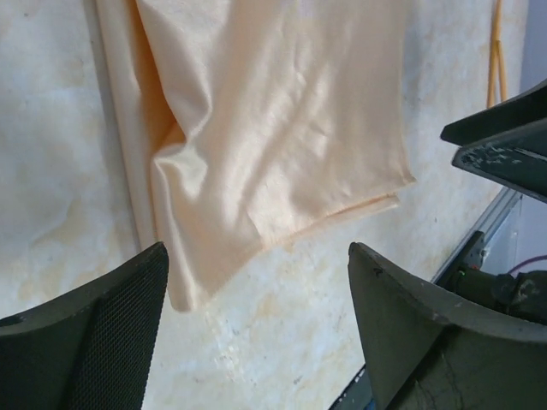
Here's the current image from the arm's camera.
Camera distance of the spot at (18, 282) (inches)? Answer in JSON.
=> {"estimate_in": 6.0}
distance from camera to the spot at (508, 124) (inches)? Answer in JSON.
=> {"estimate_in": 11.9}
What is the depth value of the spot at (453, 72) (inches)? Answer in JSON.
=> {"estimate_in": 15.9}
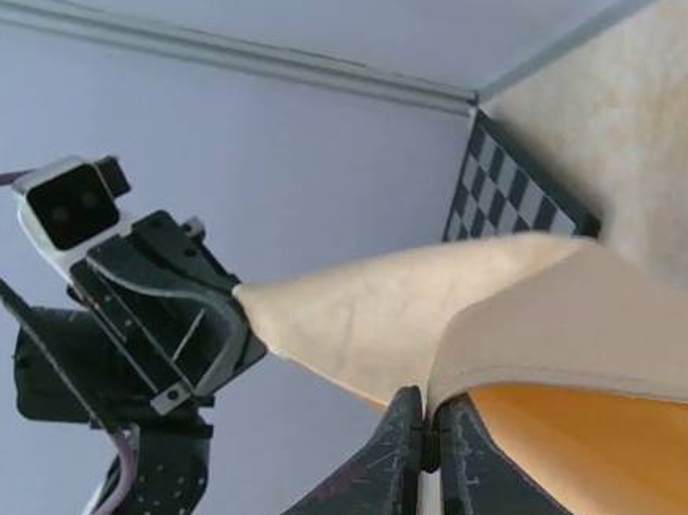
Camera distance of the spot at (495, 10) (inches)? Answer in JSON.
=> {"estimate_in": 25.6}
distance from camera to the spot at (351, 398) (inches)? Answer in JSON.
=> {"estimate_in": 36.0}
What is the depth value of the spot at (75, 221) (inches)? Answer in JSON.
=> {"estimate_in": 16.5}
